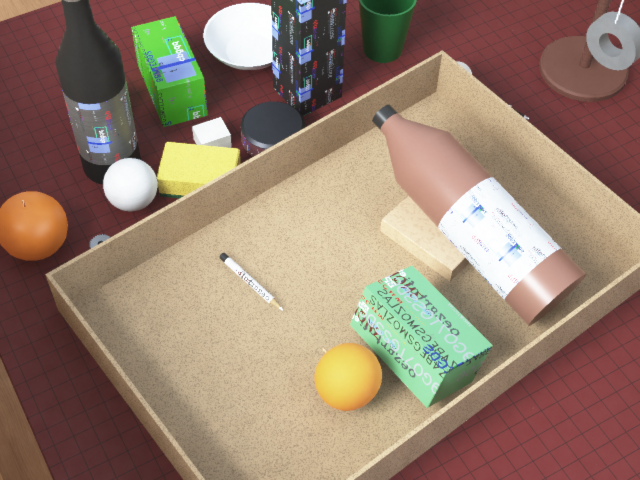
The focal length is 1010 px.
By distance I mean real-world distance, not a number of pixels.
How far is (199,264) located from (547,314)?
42.2cm

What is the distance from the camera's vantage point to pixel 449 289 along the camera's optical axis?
1220mm

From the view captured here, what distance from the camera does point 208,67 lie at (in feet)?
4.724

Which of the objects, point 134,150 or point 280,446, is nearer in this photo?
point 280,446

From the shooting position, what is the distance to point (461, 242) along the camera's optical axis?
1.173m

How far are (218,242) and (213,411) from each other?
0.231 m

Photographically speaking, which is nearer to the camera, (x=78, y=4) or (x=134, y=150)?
(x=78, y=4)

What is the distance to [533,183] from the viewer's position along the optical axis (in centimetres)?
132.0

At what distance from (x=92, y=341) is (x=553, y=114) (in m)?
0.701

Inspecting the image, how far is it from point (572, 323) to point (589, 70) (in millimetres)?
455

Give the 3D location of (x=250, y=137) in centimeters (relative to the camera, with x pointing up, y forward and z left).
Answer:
(13.3, 131.6, 9.0)

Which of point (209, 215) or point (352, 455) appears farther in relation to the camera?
point (209, 215)

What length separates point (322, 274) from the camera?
1.230 meters

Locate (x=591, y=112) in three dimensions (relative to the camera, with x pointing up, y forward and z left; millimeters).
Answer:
(176, 1401, -376)

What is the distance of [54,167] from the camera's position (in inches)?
52.20

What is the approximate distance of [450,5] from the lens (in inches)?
60.11

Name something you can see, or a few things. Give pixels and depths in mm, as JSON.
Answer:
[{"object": "bottle", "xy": [479, 216], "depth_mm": 1154}, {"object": "sponge", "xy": [192, 167], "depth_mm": 1281}]

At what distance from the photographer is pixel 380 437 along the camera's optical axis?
110.5 cm
